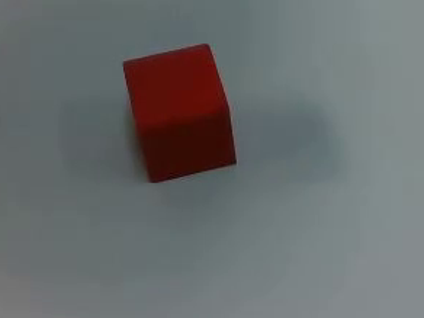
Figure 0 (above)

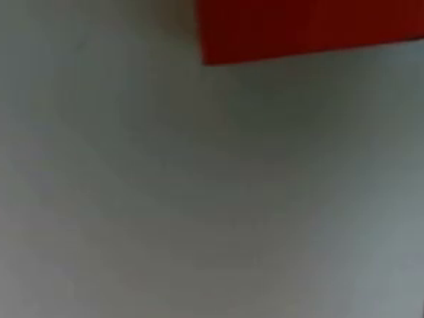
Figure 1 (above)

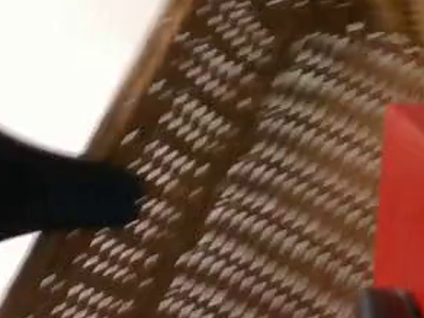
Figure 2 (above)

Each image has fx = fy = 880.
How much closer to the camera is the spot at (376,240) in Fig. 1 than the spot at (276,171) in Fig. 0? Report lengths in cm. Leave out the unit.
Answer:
25.4
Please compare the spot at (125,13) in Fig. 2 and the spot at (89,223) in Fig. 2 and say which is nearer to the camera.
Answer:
spot at (89,223) in Fig. 2
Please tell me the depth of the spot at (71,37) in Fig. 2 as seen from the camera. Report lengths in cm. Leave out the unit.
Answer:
62.0
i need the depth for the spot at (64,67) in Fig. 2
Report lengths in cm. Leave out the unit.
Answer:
61.2
